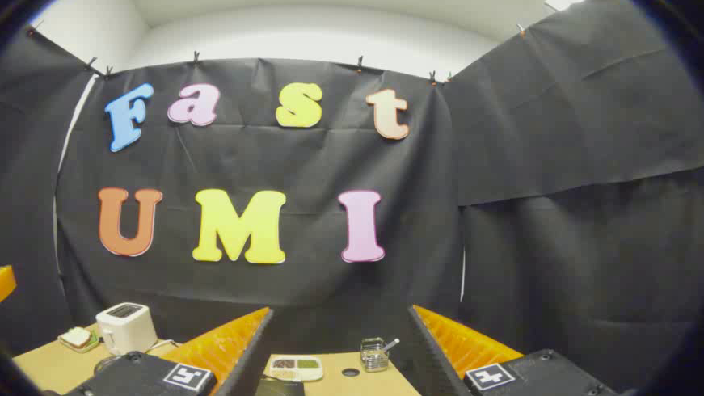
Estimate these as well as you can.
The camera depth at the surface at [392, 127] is 1.103 m.
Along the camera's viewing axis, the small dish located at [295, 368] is 0.619 m out.
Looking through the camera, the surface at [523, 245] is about 0.726 m away.
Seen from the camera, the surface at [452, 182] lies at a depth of 1.075 m.
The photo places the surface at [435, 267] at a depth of 0.982 m.
